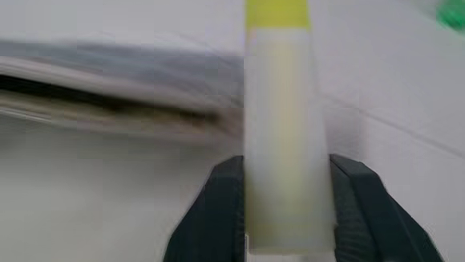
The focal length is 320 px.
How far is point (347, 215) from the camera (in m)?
0.071
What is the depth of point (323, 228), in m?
0.079
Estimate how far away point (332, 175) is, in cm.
8.4
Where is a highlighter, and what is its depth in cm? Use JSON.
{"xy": [282, 113], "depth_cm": 9.4}
